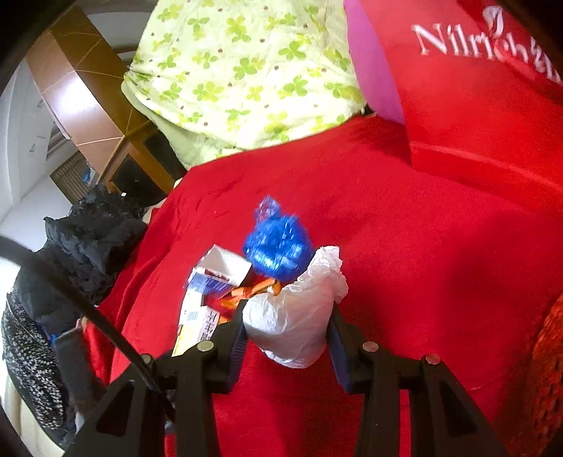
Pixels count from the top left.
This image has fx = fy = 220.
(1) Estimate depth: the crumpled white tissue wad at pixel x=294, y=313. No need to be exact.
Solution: 9 centimeters
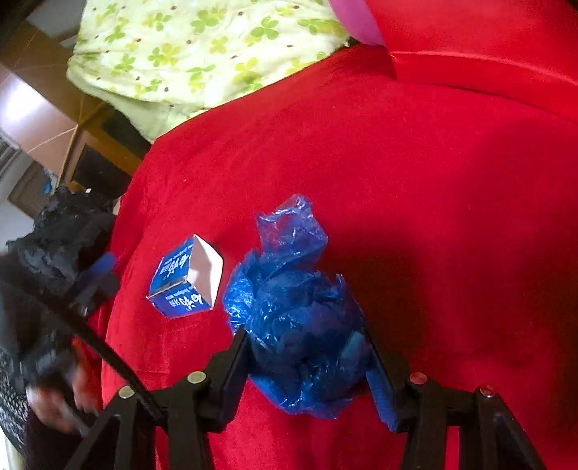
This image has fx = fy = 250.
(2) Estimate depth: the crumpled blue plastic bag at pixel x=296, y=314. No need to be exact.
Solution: 10 centimeters
